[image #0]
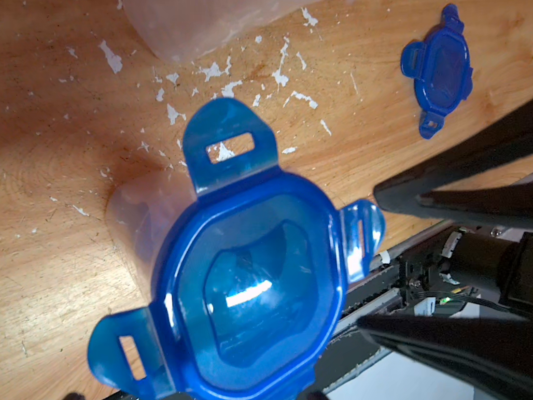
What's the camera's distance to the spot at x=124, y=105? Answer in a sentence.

The depth at the spot at x=124, y=105 is 0.22 metres.

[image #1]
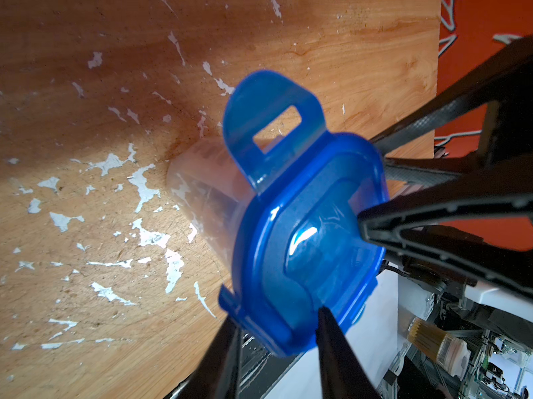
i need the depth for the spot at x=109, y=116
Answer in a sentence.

Looking through the camera, the spot at x=109, y=116 is about 0.16 metres away.

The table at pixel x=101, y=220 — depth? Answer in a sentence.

Seen from the camera, the table at pixel x=101, y=220 lies at a depth of 0.17 metres.

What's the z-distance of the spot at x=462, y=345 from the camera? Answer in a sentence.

Along the camera's viewing axis, the spot at x=462, y=345 is 0.56 metres out.

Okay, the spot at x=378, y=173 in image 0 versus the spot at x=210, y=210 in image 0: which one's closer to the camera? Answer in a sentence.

Between the spot at x=378, y=173 in image 0 and the spot at x=210, y=210 in image 0, the one that comes first in depth is the spot at x=210, y=210 in image 0.

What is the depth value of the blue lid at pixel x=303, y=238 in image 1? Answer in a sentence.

From the lens, the blue lid at pixel x=303, y=238 in image 1 is about 0.09 metres away.

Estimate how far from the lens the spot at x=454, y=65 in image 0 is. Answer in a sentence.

The distance between the camera and the spot at x=454, y=65 in image 0 comes out to 0.43 metres.

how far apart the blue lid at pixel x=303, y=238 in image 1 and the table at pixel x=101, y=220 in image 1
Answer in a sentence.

The vector from the blue lid at pixel x=303, y=238 in image 1 to the table at pixel x=101, y=220 in image 1 has a length of 0.15 metres.

